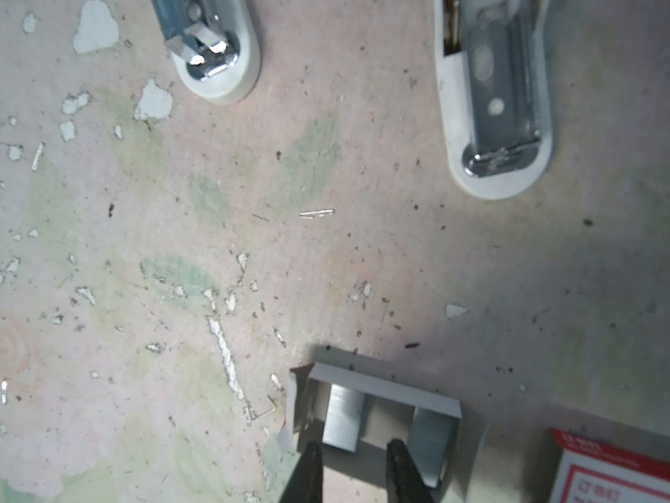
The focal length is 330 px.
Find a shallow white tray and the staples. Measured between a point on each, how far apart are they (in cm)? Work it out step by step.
Shallow white tray: at (380, 384), depth ~ 11.4 cm
Staples: at (343, 416), depth ~ 11.6 cm
Difference in the image plane ~ 1.7 cm
Depth difference = 11.6 - 11.4 = 0.2 cm
Total distance = sqrt(difference in the image plane**2 + depth difference**2) = sqrt(1.7**2 + 0.2**2) = 1.7 cm
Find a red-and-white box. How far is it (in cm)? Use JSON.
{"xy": [651, 496], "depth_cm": 9.0}
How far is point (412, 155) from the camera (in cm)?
10.5
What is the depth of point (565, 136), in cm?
9.5
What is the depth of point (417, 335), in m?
0.112
